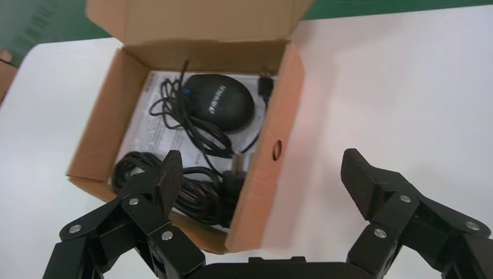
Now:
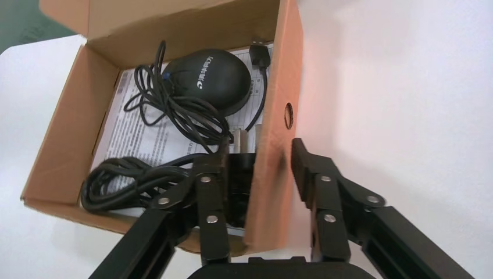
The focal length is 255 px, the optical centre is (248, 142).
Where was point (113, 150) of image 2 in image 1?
[137, 142]
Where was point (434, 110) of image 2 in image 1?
[404, 129]
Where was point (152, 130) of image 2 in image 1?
[170, 131]
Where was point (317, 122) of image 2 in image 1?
[311, 133]
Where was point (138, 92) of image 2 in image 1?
[158, 95]
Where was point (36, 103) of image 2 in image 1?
[63, 97]
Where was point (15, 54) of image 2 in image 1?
[40, 49]
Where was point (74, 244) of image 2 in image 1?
hidden
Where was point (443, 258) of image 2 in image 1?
on the gripper
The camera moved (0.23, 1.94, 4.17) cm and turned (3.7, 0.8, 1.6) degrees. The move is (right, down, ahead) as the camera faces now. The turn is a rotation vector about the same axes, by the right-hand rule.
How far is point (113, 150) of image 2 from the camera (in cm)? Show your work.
Same point in image 1: (137, 142)
Lens distortion: small
Corrected for the turn = (137, 142) rotated by (-3.7, -0.8, -1.6) degrees = (133, 162)
Parallax in x = 133 - 113 = 20 px
Pixels from centre = 133 - 248 = -115 px
Depth = (focal length * move right - pixels from centre * move ahead) / parallax = (255 * 0.23 - (-115) * 4.17) / 20 = (58.65 - (-479.55)) / 20 = 538.2 / 20 = 26.9 cm
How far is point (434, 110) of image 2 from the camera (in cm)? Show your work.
Same point in image 1: (404, 129)
Lens distortion: small
Corrected for the turn = (404, 129) rotated by (-3.7, -0.8, -1.6) degrees = (399, 141)
Parallax in x = 399 - 434 = -35 px
Pixels from centre = 399 - 248 = 151 px
Depth = (focal length * move right - pixels from centre * move ahead) / parallax = (255 * 0.23 - 151 * 4.17) / (-35) = (58.65 - 629.67) / (-35) = -571.02 / (-35) = 16.3 cm
